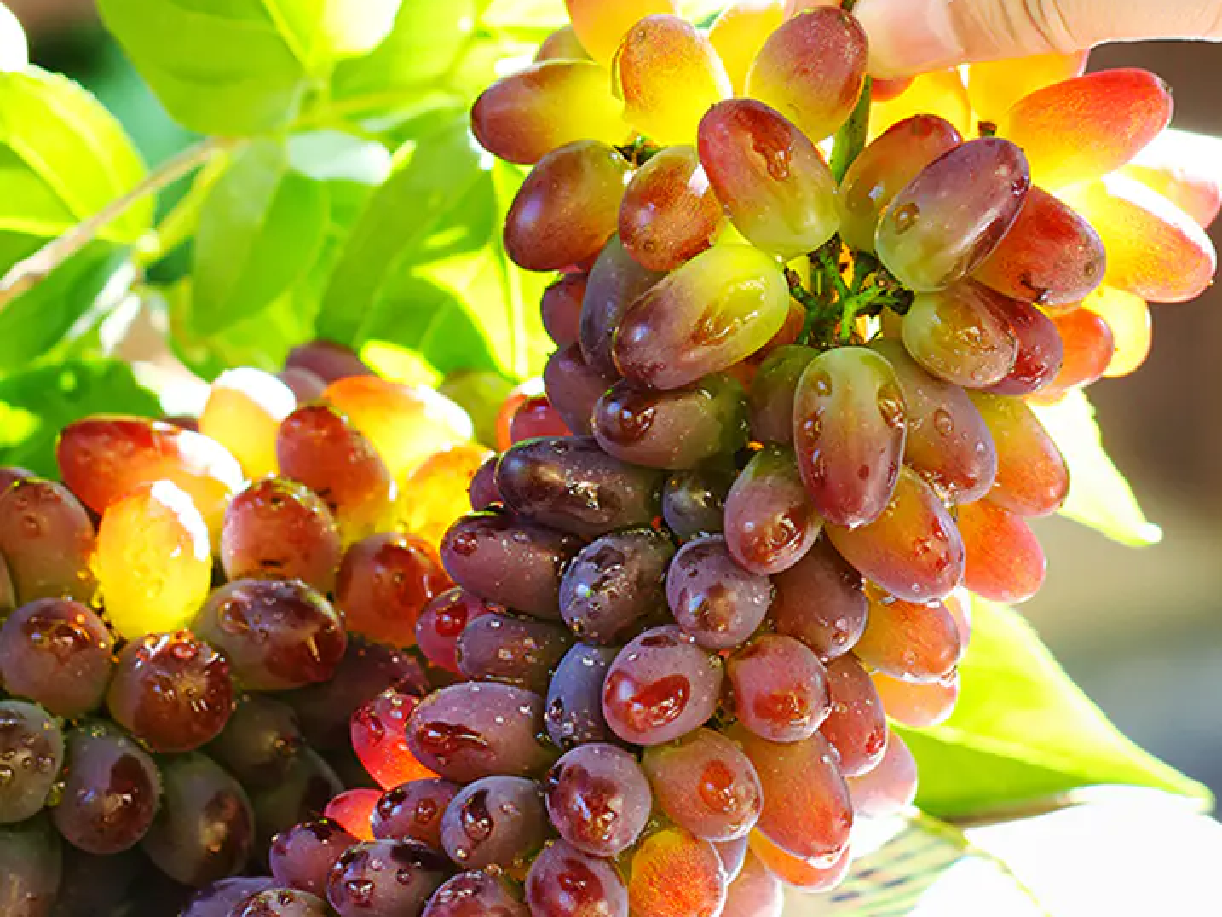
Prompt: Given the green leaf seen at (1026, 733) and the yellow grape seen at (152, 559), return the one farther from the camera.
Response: the green leaf

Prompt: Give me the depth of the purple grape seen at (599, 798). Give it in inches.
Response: 12.9 in

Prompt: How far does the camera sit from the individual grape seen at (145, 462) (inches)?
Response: 15.6 in

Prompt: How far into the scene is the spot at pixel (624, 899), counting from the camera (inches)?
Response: 13.1 in

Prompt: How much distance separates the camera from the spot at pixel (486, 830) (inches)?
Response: 13.1 in

